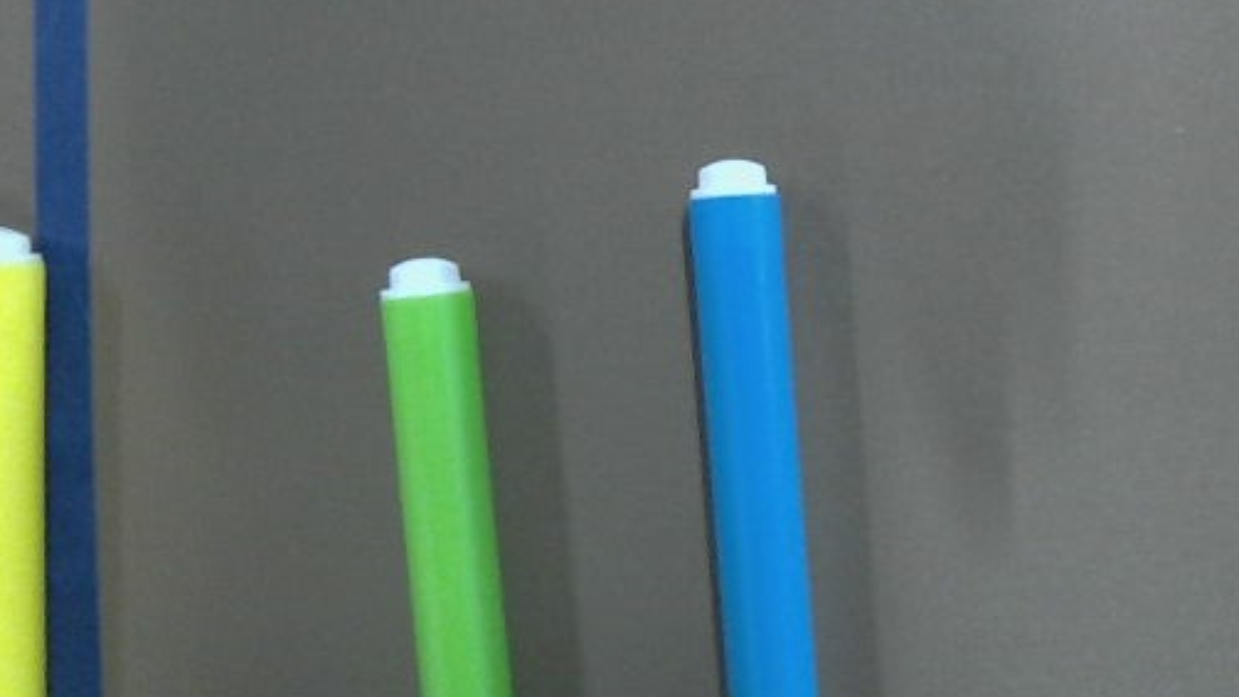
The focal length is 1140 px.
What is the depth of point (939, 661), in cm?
21.0
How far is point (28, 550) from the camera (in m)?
0.20
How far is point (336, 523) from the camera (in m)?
0.21
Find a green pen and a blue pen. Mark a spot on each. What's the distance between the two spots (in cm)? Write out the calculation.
Green pen: pixel (427, 301), depth ~ 20.1 cm
Blue pen: pixel (735, 215), depth ~ 19.6 cm
Difference in the image plane ~ 5.7 cm
Depth difference = 20.1 - 19.6 = 0.5 cm
Straight-line distance = sqrt(difference in the image plane**2 + depth difference**2) = sqrt(5.7**2 + 0.5**2) = 5.7 cm
